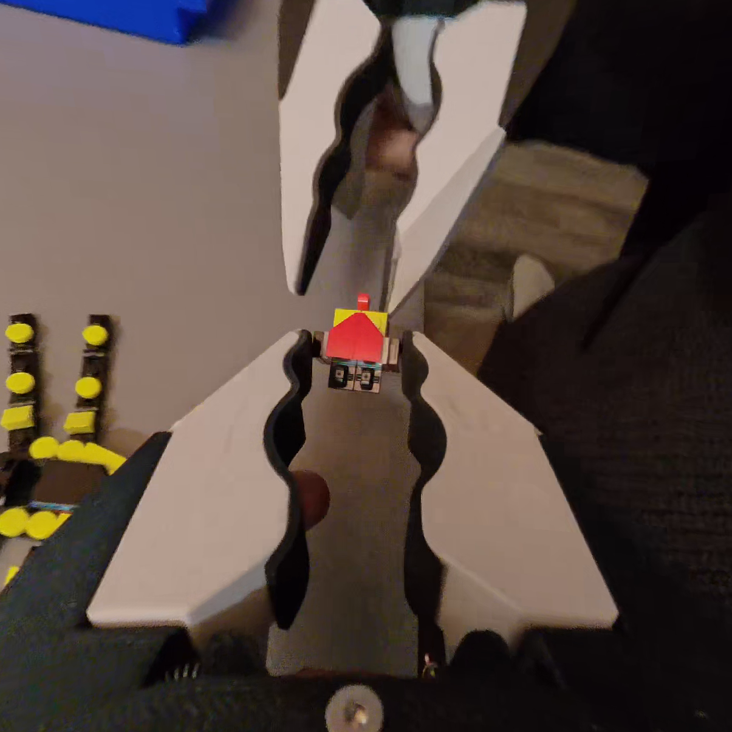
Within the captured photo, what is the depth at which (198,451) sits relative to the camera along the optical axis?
0.09 metres

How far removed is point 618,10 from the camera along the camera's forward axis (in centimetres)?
25.3

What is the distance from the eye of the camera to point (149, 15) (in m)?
0.33

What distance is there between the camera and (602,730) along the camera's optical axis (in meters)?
0.05

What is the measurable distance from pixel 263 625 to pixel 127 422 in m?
0.14

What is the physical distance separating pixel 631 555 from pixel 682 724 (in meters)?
0.02

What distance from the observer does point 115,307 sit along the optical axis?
0.710 feet

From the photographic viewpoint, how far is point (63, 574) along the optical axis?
2.62 inches

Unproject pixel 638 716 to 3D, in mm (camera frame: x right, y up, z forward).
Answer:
(30, -39, 53)

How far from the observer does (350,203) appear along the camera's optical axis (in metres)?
0.21

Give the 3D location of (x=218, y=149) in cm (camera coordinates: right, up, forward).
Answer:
(-8.8, 12.7, 29.3)

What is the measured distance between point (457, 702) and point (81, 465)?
0.15 meters

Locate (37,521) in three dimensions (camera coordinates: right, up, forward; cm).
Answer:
(-9.9, -4.7, 14.5)

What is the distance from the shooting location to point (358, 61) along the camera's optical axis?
162mm

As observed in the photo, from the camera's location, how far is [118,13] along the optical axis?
0.33 m
